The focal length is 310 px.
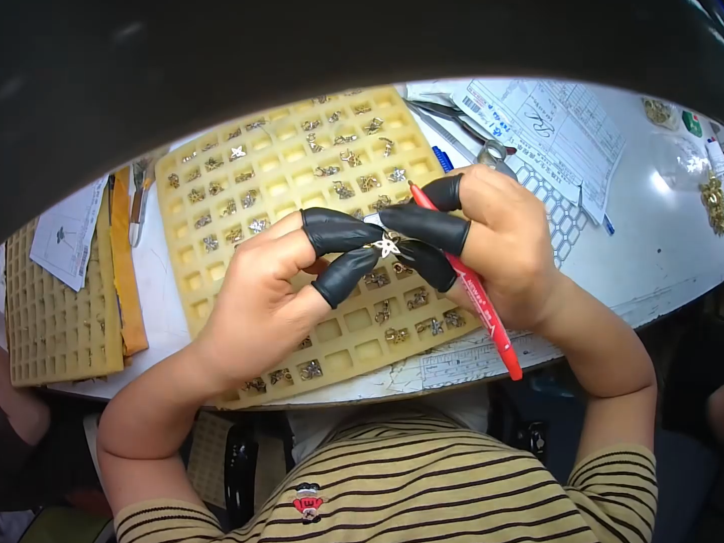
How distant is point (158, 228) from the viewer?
26.4 centimetres

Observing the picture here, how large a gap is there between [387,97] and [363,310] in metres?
0.21

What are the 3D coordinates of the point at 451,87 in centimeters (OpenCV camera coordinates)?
(9.4, -18.2, 25.9)

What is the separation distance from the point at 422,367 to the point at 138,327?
266 millimetres

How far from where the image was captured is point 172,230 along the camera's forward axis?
9.76 inches

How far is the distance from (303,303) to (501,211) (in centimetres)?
11.1

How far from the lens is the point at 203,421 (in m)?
0.57

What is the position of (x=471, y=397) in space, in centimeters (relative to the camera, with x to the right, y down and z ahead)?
(19.9, 22.2, 49.5)

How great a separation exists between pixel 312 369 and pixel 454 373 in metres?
0.12

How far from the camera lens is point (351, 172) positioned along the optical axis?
258mm

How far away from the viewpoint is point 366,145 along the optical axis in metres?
0.26

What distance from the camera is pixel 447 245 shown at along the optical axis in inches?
5.53

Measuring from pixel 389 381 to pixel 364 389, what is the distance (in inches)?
0.89

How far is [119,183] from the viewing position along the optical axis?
243 mm

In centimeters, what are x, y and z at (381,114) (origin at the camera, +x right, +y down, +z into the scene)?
(2.2, -15.1, 27.0)

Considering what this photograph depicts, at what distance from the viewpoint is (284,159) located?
261 mm

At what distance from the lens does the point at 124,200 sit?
0.25 metres

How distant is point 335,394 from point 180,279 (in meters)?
0.17
